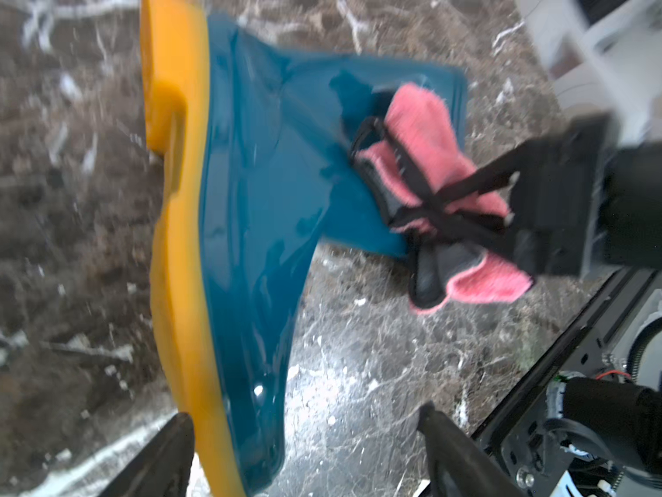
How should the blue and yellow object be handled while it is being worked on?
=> Hold it steady and press gently
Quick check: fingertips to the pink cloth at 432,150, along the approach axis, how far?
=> ~15.0 centimeters
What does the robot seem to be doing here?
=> Wiping a glossy object with a cloth
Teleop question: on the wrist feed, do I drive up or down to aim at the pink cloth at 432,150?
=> up
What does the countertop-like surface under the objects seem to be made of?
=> Marble or marble-look stone
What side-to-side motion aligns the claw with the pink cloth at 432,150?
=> right: 8.6 centimeters
